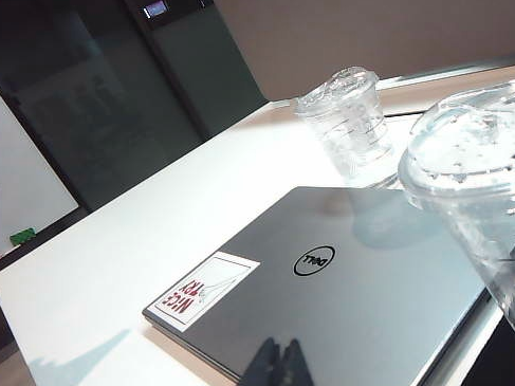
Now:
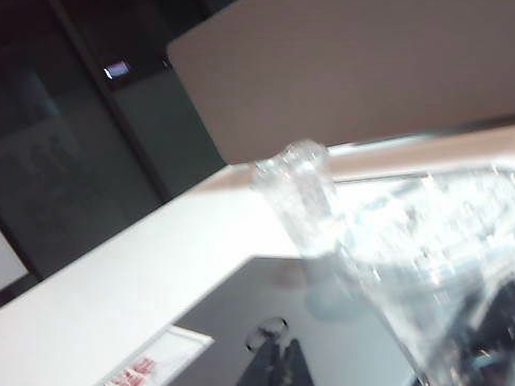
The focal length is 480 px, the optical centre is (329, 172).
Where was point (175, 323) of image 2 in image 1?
[221, 249]
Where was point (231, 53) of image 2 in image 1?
out of view
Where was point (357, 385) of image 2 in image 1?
[412, 312]
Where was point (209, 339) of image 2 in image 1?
[256, 265]
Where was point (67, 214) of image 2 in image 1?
[113, 152]
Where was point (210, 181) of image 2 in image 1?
[252, 117]
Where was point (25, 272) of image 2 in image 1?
[77, 205]
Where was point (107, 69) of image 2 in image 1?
[146, 9]
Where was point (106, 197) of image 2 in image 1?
[149, 136]
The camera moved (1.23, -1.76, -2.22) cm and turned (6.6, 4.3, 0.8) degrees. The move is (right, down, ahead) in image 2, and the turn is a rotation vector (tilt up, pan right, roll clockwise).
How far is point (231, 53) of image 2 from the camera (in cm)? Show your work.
In image 1: out of view, so can't triangulate
Estimated depth ≈ 97.8 cm
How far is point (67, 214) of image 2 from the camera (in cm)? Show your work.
In image 1: (113, 152)
Lens distortion: small
Without the rotation = (113, 152) rotated by (-6.6, -4.3, -0.8) degrees = (68, 211)
Shift in y = 211 - 214 = -3 px, too small to triangulate
Estimated depth ≈ 308.3 cm
